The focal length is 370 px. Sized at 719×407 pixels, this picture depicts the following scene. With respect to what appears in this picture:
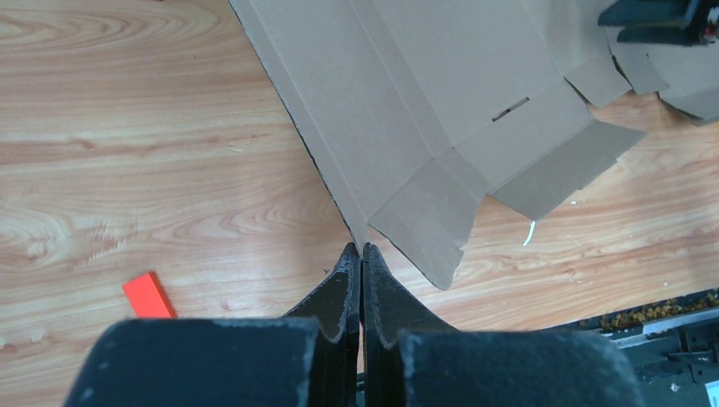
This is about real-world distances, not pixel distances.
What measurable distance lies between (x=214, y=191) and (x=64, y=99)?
0.516 ft

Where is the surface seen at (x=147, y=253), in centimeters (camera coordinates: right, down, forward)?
(-20.2, 4.4, 33.7)

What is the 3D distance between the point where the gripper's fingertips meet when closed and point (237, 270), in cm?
24.1

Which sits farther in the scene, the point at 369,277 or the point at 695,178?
the point at 695,178

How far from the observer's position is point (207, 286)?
0.346m

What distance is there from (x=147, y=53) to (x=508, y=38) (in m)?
0.389

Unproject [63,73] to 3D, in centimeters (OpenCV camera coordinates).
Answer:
(-28.0, -12.3, 33.4)

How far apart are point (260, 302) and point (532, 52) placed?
1.363ft

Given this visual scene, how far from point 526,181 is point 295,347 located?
1.346 feet

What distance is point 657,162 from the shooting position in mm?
470

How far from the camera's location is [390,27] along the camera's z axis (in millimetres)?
387

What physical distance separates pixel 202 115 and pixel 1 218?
190 millimetres

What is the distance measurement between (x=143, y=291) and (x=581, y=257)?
1.540ft

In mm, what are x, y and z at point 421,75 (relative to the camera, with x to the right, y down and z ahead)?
(60, -141, 393)

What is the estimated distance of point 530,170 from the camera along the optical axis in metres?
0.409

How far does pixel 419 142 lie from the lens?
38.2 cm

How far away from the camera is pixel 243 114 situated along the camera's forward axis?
36.6 cm

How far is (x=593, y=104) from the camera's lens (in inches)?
17.56

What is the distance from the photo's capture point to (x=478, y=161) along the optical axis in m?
0.403

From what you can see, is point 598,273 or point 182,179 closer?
point 182,179

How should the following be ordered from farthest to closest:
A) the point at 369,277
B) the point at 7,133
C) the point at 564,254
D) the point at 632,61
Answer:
the point at 632,61
the point at 564,254
the point at 7,133
the point at 369,277

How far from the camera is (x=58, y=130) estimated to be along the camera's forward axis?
33.0cm

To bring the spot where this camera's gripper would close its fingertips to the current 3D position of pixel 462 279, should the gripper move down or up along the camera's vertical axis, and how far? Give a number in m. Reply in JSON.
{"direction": "down", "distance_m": 0.062}

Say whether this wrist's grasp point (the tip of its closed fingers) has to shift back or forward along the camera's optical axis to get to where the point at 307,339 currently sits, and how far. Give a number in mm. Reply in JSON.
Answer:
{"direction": "back", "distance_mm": 117}

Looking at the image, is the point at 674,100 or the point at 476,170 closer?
the point at 476,170

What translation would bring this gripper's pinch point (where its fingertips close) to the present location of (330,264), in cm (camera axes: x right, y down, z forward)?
(-3.5, 4.1, 22.2)

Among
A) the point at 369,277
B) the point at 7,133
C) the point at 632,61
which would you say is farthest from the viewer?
the point at 632,61
